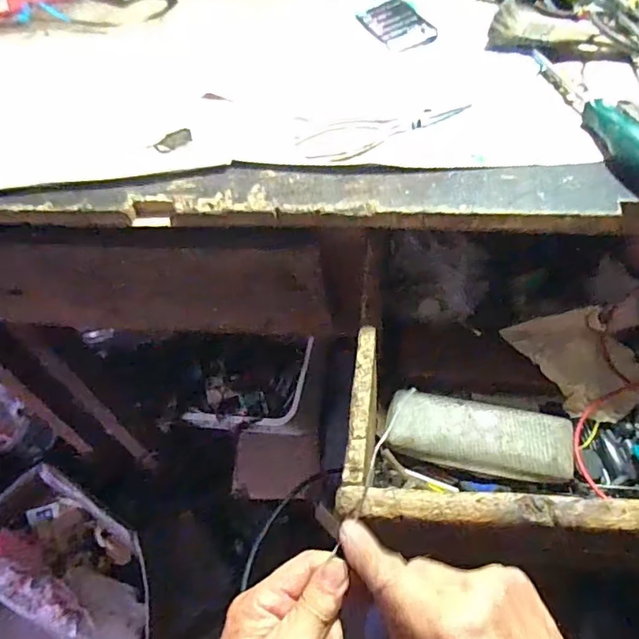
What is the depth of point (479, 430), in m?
0.416
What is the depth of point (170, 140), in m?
0.455
